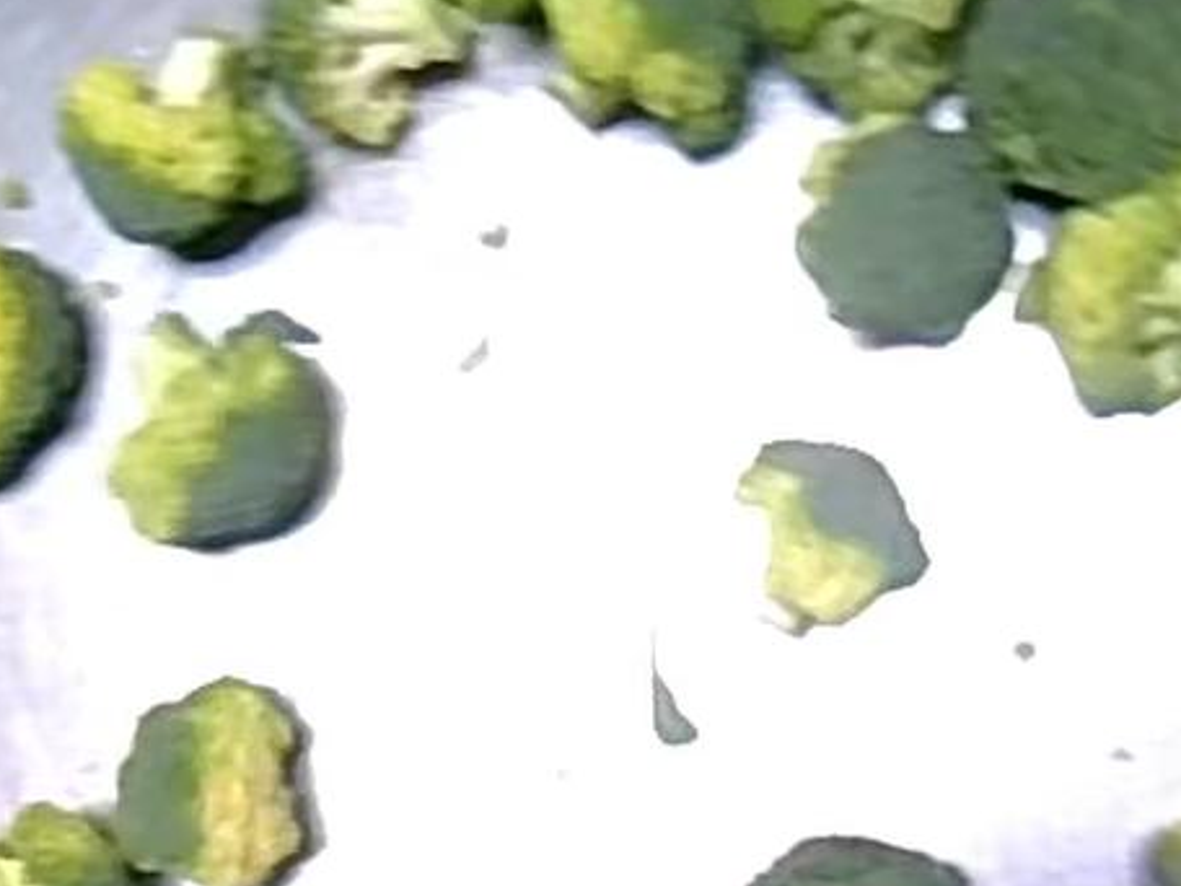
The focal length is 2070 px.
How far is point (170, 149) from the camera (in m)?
0.460
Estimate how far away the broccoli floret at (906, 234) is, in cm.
45.5
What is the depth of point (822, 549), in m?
0.442
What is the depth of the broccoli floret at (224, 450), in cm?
48.3
